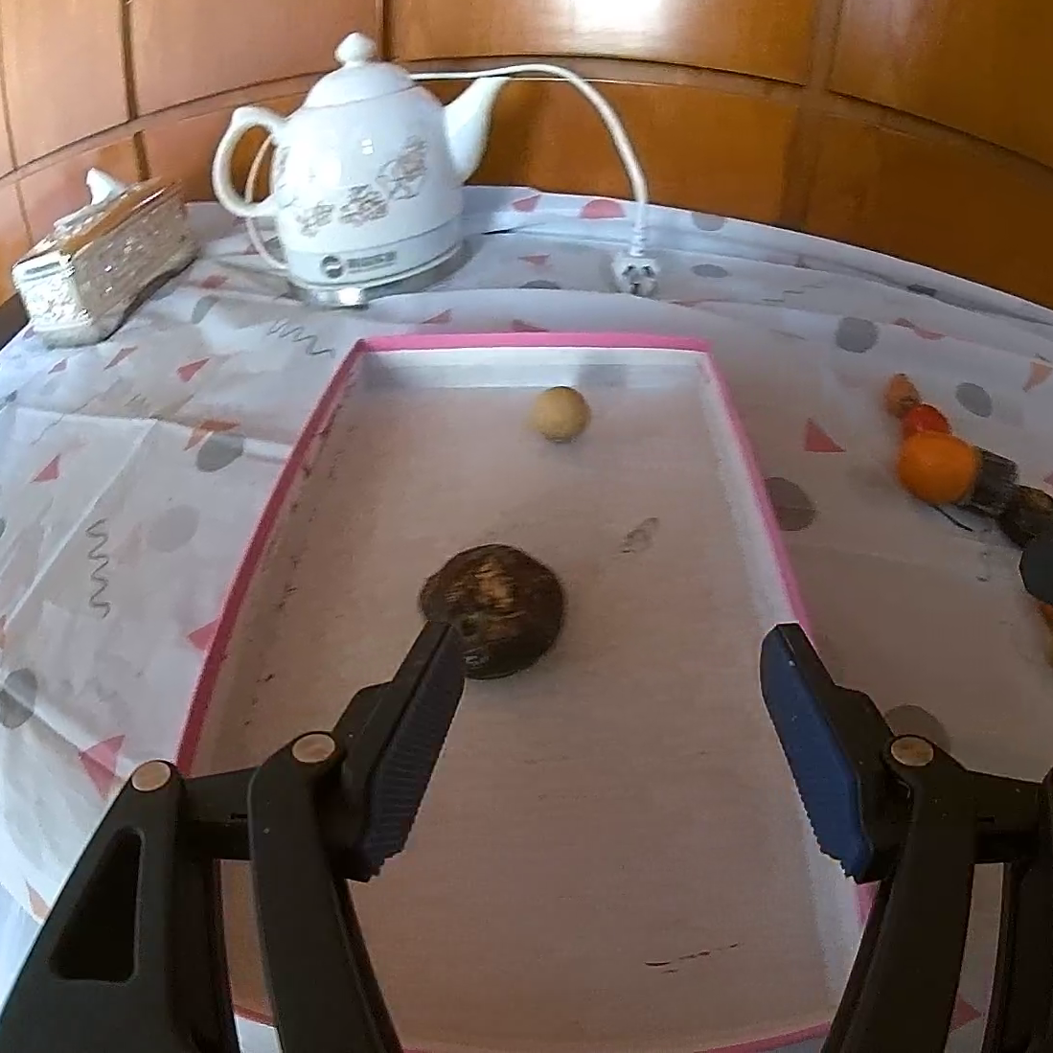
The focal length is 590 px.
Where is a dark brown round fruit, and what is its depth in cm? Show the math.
Position in the image: (492, 610)
Endpoints: (456, 554), (539, 659)
Size in pixels = sqrt((539 - 456)^2 + (659 - 554)^2) = 134 px
Actual size ≈ 4.4 cm
Distance = focal length * actual size / size in pixels = 590 * 4.4 / 134 = 19.4 cm
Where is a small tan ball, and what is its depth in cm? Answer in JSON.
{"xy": [561, 412], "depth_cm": 26.6}
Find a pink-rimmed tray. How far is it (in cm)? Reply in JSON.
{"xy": [740, 460], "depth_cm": 24.1}
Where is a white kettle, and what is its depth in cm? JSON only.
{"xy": [365, 190], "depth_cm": 33.4}
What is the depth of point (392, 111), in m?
0.32
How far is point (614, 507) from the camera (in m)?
0.25
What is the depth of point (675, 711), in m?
0.18
